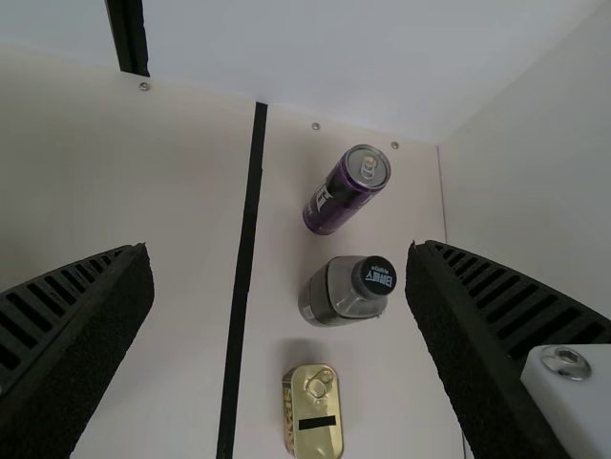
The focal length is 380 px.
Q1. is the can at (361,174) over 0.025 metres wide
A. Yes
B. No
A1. A

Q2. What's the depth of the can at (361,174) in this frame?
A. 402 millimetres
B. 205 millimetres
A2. A

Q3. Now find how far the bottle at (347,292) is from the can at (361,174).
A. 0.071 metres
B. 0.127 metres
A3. B

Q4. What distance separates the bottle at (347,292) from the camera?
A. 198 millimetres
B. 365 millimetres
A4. B

